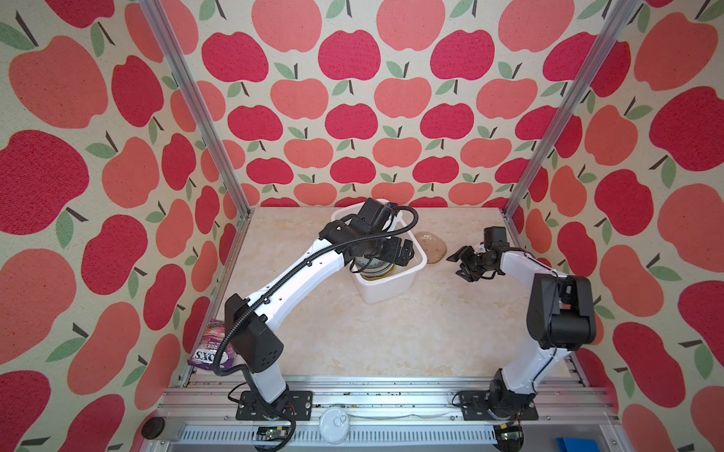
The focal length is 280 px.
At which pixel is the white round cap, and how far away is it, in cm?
(334, 421), 68.2 cm
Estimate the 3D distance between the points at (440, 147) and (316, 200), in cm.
56.6
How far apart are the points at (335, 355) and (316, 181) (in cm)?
68.4
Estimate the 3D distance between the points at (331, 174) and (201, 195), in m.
0.480
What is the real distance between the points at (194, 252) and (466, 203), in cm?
110.5
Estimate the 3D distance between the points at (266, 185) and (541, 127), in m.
1.066
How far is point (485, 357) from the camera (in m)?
0.836
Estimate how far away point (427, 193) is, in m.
1.204
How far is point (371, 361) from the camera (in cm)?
83.1
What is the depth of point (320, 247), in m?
0.520
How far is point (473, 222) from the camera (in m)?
1.196
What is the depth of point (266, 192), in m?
1.199
